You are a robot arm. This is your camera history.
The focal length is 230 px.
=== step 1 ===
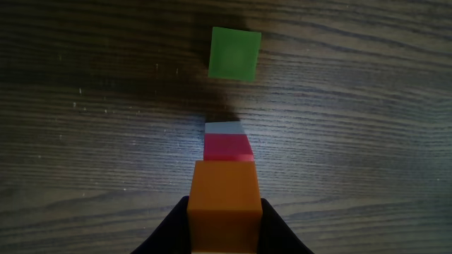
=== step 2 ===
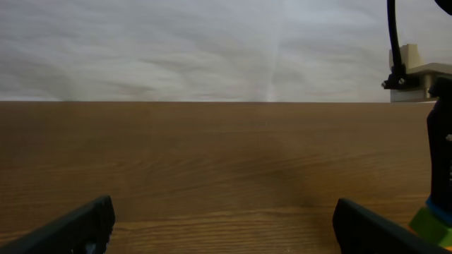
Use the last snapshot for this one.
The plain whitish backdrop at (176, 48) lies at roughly 57.6 cm from the camera.
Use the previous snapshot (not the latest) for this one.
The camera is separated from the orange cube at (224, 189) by 8.7 cm.
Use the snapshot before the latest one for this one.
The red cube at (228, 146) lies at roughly 11.8 cm from the camera.
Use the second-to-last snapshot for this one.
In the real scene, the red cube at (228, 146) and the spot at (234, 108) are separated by 4.8 cm, point to point.
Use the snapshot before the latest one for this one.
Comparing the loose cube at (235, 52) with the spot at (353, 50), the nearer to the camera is the loose cube at (235, 52).
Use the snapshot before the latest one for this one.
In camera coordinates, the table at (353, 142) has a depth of 17.5 cm.
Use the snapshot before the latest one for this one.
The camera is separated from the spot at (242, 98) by 15.8 cm.
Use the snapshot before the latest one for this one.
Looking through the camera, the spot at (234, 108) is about 16.0 cm away.
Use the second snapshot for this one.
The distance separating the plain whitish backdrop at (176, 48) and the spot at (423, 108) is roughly 79.9 cm.
